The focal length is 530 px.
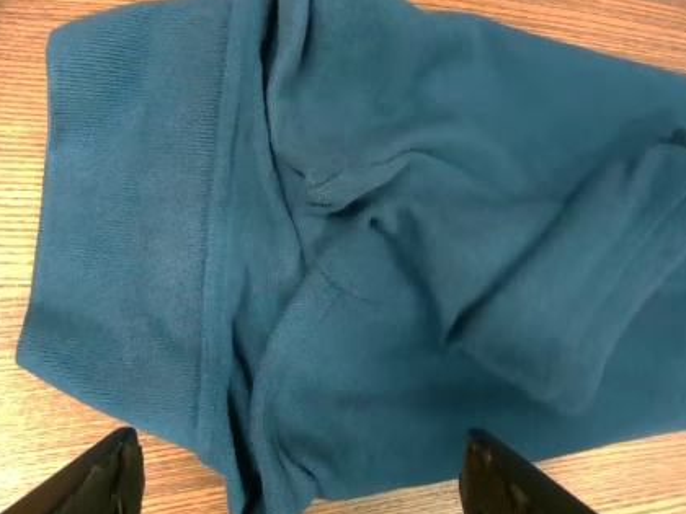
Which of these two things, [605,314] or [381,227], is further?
[605,314]

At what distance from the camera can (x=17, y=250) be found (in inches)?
7.32

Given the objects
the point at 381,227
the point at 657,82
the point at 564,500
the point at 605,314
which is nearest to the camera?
the point at 564,500

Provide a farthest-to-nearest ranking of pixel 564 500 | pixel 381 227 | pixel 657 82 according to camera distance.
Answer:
1. pixel 657 82
2. pixel 381 227
3. pixel 564 500

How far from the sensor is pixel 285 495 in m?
0.211

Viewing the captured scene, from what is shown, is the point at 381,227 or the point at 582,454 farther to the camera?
the point at 582,454

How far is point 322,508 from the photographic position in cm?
23.2

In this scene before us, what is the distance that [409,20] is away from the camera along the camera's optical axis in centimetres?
23.4

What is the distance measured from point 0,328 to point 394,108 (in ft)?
0.596

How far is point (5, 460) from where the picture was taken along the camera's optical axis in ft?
0.604

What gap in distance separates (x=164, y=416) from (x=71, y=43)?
0.479 feet

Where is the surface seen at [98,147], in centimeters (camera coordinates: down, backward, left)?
(-4.1, -19.5, 9.3)

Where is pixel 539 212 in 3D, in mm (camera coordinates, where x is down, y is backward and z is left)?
(-21, -259, -93)

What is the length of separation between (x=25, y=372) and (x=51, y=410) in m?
0.017

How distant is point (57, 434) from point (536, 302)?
0.210 m

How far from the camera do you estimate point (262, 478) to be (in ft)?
0.687

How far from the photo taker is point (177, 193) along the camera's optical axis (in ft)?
0.679

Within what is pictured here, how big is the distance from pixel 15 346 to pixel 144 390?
1.95 inches

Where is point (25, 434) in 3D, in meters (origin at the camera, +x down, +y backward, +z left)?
(0.066, -0.187, 0.118)

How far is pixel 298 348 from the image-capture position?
0.716 feet

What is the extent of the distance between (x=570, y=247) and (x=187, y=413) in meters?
0.189

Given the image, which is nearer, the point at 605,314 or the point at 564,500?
the point at 564,500

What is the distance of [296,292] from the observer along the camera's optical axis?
0.217 metres
